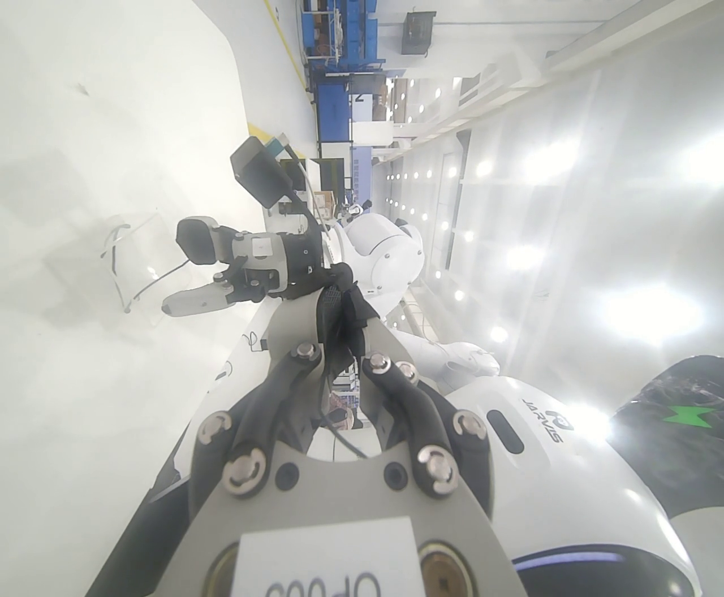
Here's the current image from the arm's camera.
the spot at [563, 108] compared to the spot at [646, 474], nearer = spot at [646, 474]
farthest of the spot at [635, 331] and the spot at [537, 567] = spot at [635, 331]
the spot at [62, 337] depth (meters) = 0.23
